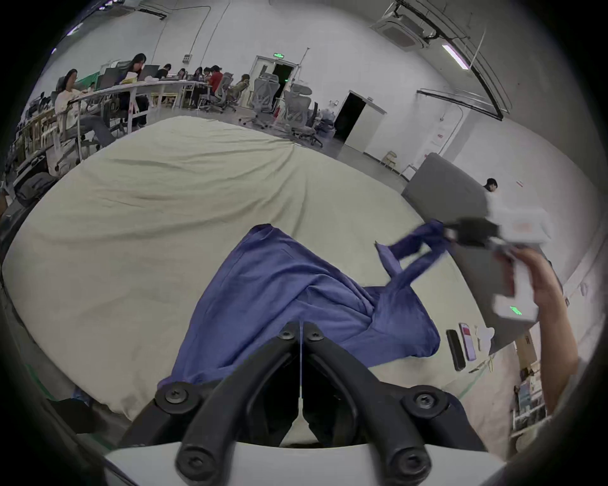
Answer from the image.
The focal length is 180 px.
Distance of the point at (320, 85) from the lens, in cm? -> 471.4 centimeters
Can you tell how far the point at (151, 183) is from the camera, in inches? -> 14.4 inches
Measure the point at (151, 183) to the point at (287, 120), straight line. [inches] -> 111.3 inches
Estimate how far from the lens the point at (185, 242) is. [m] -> 0.310 meters
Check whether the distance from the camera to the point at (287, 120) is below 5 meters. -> Yes
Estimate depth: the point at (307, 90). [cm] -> 203.9 centimeters
